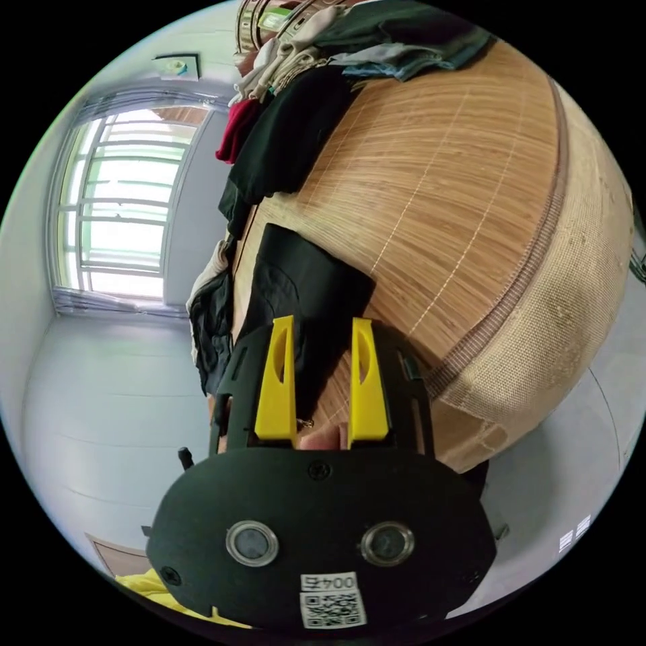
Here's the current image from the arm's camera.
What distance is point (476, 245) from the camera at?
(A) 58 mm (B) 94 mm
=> B
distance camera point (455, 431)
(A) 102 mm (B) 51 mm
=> A
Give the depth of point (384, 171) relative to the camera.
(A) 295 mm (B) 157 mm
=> B
